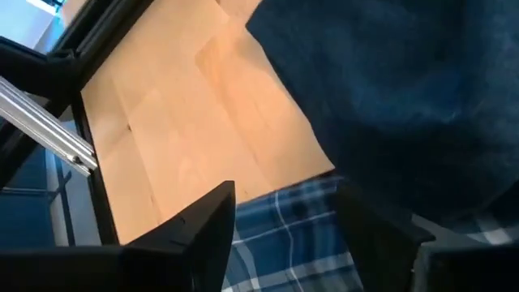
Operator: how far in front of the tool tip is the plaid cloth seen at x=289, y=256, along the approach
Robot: 1.6 cm
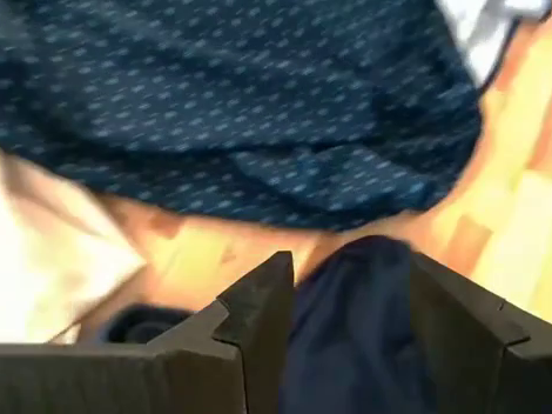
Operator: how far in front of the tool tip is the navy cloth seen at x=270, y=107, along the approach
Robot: 18.8 cm
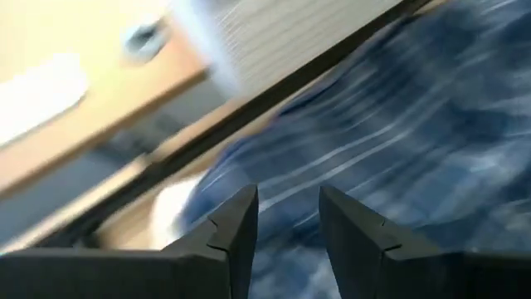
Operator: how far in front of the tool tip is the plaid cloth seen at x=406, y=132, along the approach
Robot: 21.1 cm
